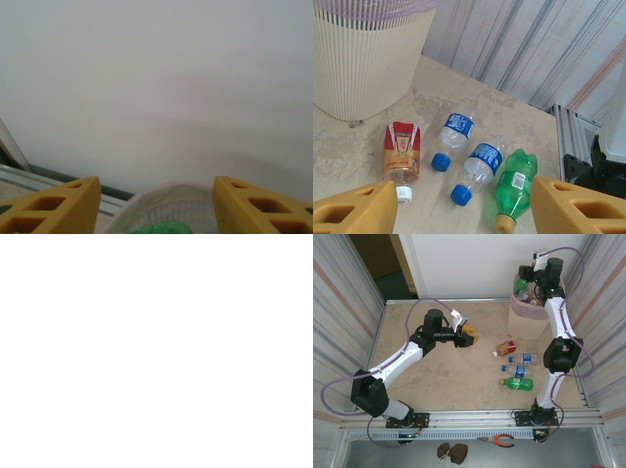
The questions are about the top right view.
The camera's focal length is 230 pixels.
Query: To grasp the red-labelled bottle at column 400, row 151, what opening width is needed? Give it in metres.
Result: 0.056 metres or so.
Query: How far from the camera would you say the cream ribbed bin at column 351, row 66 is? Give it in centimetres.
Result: 32.9 centimetres or so.
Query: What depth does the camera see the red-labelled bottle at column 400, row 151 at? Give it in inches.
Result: Looks like 13.8 inches.
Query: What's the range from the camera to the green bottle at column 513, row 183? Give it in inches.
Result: 14.8 inches or so.
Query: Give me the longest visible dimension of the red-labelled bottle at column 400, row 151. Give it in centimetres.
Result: close to 12.9 centimetres
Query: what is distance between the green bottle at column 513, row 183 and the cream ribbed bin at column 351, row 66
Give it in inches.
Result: 12.4 inches or so.
